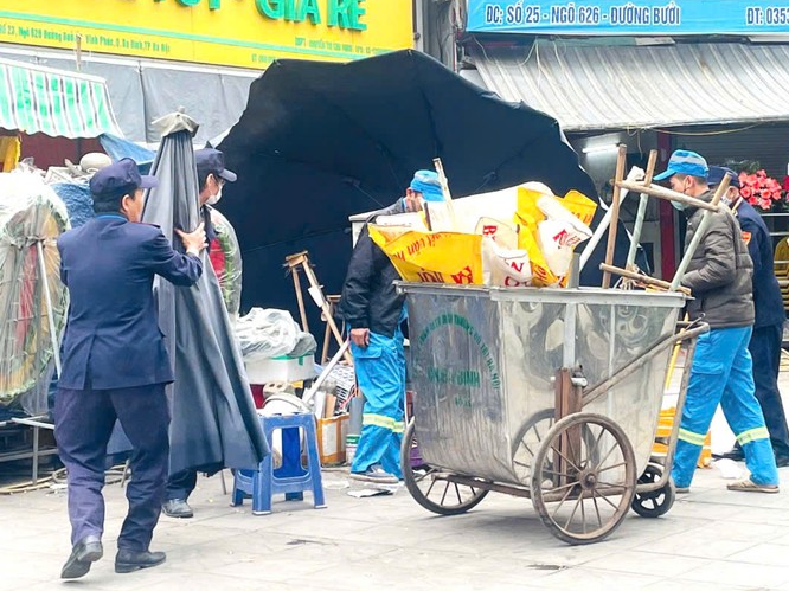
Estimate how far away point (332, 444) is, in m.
8.719
